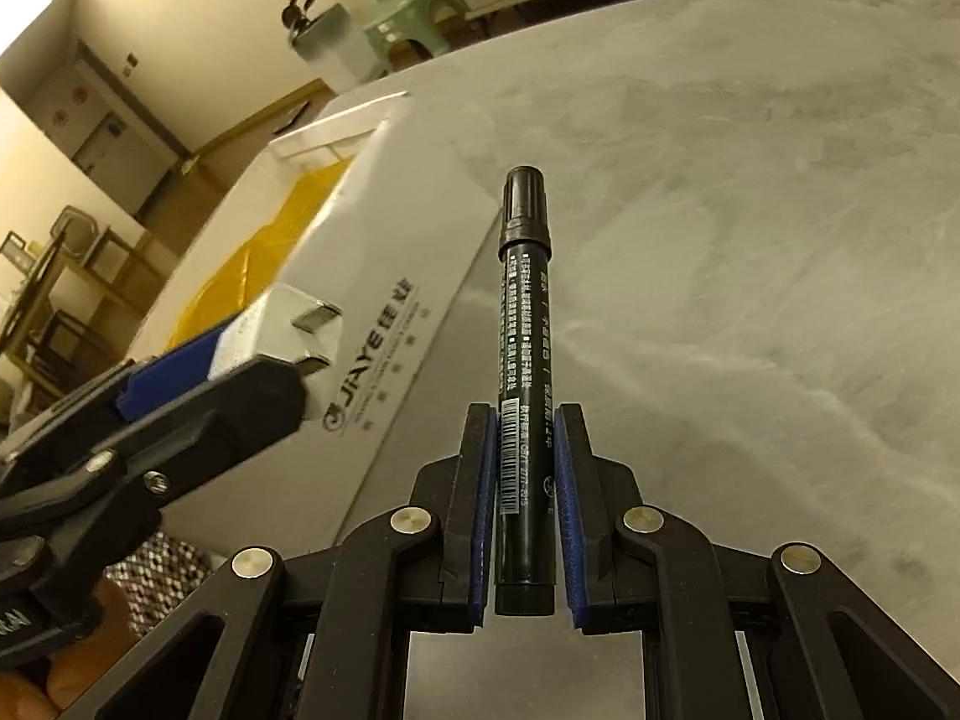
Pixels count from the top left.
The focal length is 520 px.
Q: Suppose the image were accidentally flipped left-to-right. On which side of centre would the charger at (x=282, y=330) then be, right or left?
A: Right.
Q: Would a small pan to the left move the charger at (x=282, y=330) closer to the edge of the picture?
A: No.
